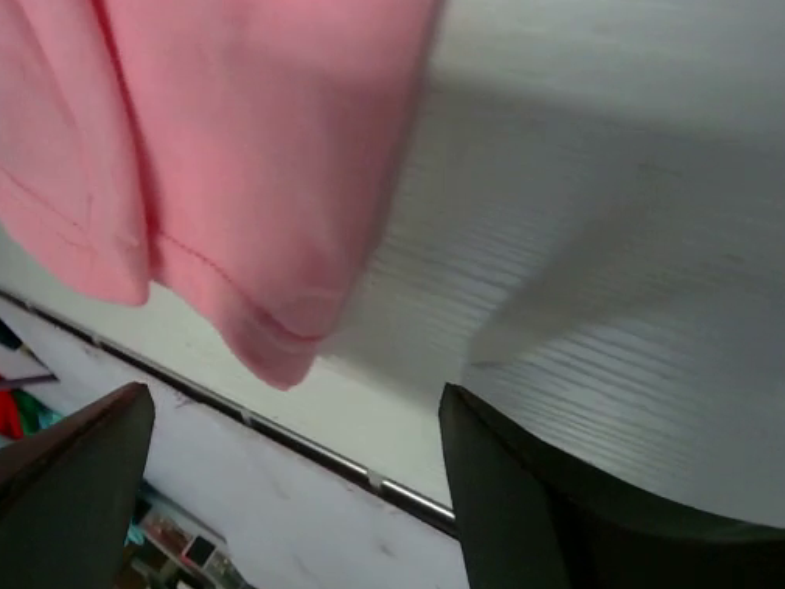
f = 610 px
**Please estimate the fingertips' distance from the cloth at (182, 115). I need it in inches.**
It measures 2.7 inches.

